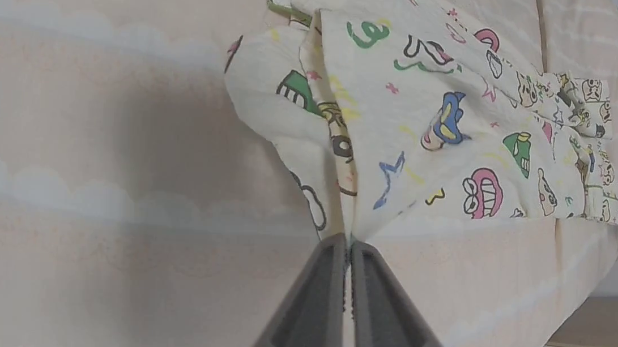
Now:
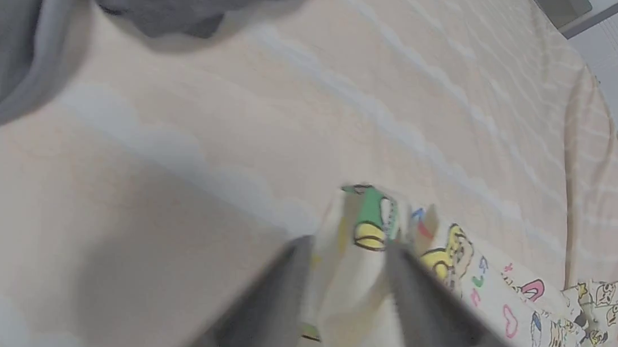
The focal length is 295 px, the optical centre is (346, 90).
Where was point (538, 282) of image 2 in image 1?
[490, 33]
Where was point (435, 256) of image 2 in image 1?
out of view
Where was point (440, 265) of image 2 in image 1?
out of view
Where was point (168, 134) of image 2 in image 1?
out of view
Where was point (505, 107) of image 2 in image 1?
out of view
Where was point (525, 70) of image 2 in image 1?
out of view
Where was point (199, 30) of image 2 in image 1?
out of view
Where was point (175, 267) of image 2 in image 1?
out of view
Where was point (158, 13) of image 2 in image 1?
out of view
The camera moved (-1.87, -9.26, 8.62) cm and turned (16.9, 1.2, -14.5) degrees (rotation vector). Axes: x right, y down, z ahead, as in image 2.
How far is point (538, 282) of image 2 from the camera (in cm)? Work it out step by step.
Match in image 1: (490, 33)
Lens distortion: too large to triangulate
Depth by eye: about 17.9 cm
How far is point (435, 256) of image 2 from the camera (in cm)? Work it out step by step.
Match in image 1: out of view, so can't triangulate
Depth by eye: about 9.8 cm
